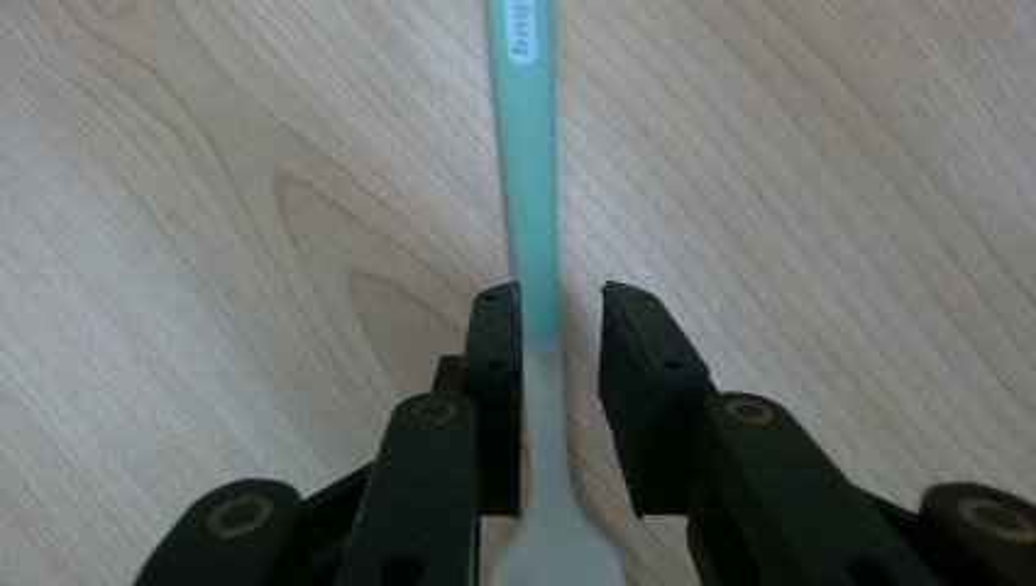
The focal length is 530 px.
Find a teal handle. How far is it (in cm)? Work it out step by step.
Location: (519, 128)
Endpoints: (502, 172), (556, 170)
Size in pixels = √((556 - 502)² + (172 - 170)²) = 54 px
True size ≈ 1.3 cm
Depth = focal length × true size / size in pixels = 530 × 1.3 / 54 = 12.8 cm
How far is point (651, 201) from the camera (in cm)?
13.1
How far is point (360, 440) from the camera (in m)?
0.13
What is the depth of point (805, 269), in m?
0.13
